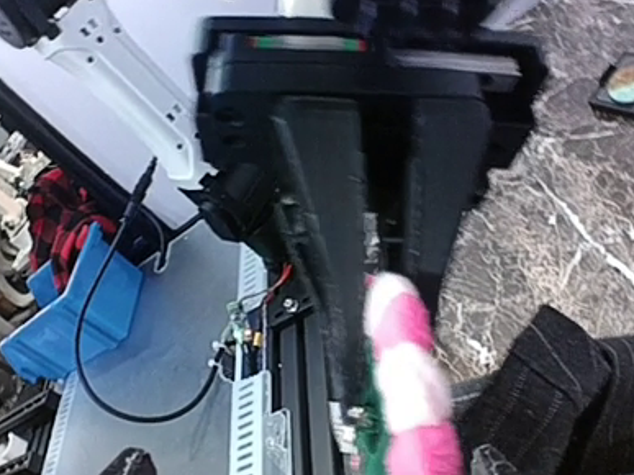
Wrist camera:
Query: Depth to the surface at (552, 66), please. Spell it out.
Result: fifty-one centimetres
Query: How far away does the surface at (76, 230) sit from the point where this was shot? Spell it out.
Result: seventy-eight centimetres
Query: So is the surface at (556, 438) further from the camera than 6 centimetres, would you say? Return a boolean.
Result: true
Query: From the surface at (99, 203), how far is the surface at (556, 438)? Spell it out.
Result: seventy-eight centimetres
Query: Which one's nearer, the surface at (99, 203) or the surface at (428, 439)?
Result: the surface at (428, 439)
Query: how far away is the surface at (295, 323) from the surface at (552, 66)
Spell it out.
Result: thirty-six centimetres
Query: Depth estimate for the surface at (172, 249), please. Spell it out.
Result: eighty-two centimetres
